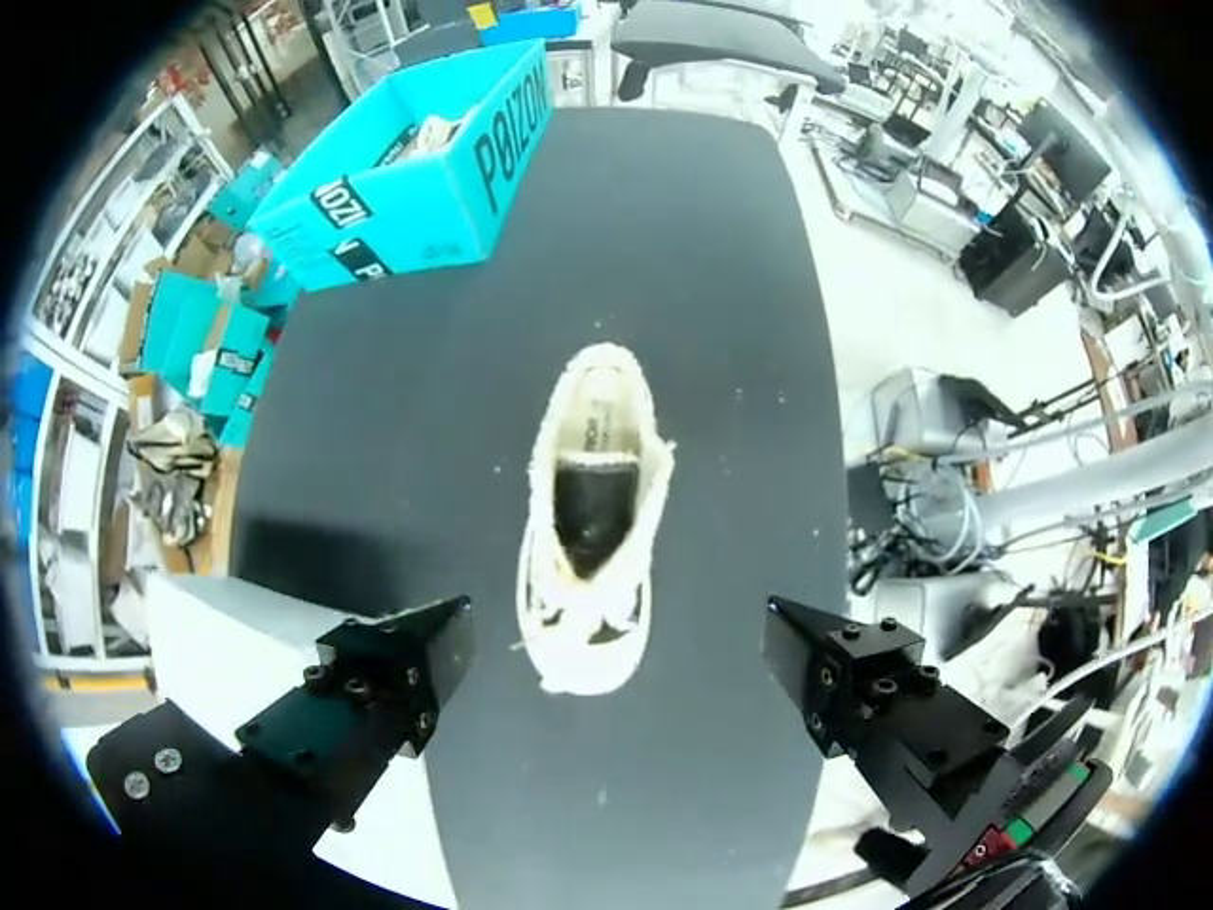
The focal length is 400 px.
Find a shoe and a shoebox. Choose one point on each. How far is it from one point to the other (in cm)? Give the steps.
Shoe: at (599, 459), depth ≈ 25.4 cm
Shoebox: at (364, 209), depth ≈ 27.4 cm
Offset across the image ≈ 34.3 cm
Depth offset = 27.4 − 25.4 = 2.0 cm
Total distance = √(offset across the image² + depth offset²) = √(34.3² + 2.0²) = 34.4 cm
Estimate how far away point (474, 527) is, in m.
0.319
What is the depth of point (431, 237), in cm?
33.4
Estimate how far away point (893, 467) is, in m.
0.901
